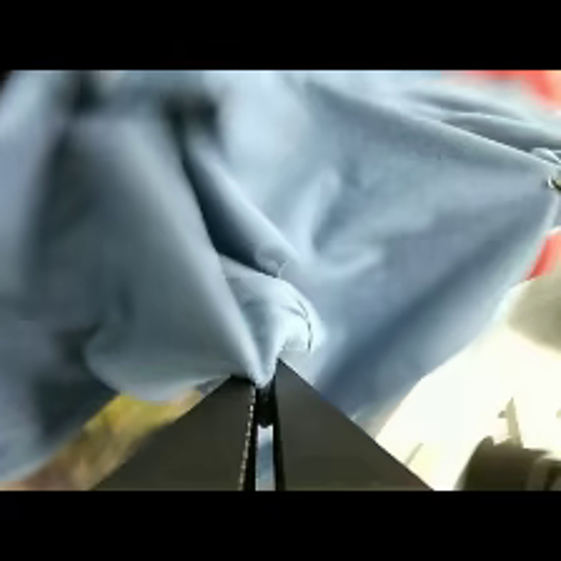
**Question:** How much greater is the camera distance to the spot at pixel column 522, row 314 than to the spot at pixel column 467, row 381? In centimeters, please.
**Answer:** 12.0 cm

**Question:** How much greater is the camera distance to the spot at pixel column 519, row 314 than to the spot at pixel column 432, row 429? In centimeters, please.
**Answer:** 16.9 cm

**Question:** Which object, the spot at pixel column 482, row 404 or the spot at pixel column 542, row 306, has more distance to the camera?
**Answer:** The spot at pixel column 542, row 306

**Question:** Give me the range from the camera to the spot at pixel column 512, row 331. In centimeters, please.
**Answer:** 75.1 cm

